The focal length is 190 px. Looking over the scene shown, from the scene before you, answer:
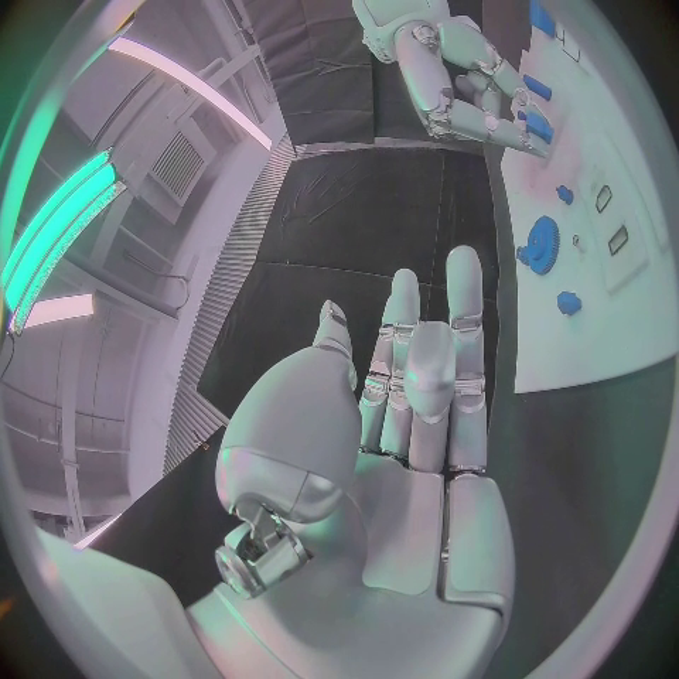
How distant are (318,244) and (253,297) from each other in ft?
1.495

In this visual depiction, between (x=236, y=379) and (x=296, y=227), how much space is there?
796mm

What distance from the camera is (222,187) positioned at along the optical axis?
158.8 cm

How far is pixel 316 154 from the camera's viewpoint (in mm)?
1168

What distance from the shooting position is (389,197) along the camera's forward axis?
2.916 ft

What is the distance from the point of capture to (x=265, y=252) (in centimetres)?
115.1

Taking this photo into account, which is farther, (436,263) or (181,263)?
(181,263)

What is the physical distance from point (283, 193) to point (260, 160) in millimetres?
718

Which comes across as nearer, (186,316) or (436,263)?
(436,263)

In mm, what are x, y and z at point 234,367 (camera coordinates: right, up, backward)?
(-586, -111, -932)

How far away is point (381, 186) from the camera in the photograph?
36.25 inches

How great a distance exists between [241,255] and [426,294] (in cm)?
124.9

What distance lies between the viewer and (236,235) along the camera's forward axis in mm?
1319

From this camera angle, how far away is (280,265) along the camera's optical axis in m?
1.074

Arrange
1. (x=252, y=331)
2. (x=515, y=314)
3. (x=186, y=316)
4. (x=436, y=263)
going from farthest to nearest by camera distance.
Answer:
(x=186, y=316) → (x=252, y=331) → (x=436, y=263) → (x=515, y=314)

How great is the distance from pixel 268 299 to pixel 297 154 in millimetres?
1042

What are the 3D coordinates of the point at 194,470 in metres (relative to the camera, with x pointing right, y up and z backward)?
(-0.591, -0.411, -0.562)

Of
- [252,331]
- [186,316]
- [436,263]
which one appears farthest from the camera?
[186,316]

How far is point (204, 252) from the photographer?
1440mm

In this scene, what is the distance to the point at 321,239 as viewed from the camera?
100.3cm

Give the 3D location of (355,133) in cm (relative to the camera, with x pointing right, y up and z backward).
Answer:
(7.9, 105.3, -94.9)

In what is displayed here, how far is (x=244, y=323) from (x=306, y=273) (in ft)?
1.387

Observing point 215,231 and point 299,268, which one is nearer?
point 299,268
